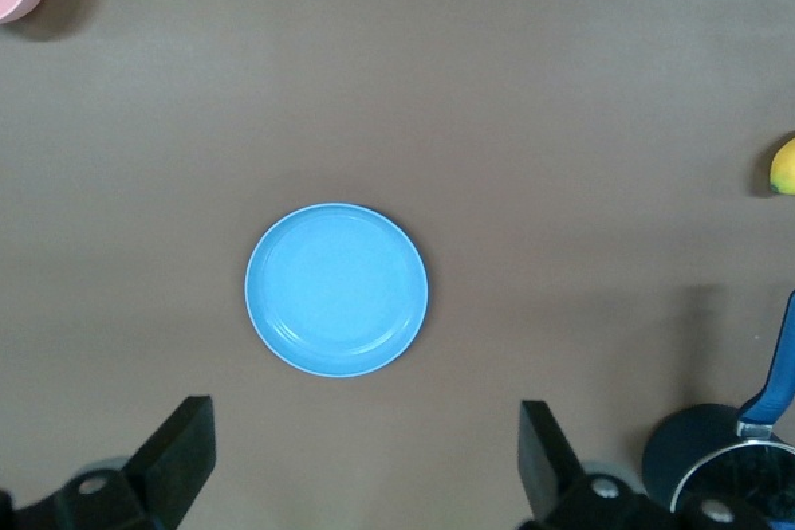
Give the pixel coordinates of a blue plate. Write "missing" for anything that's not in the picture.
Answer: (337, 289)
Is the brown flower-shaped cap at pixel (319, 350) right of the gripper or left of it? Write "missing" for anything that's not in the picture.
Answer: missing
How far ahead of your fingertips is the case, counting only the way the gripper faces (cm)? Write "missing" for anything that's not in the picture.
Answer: missing
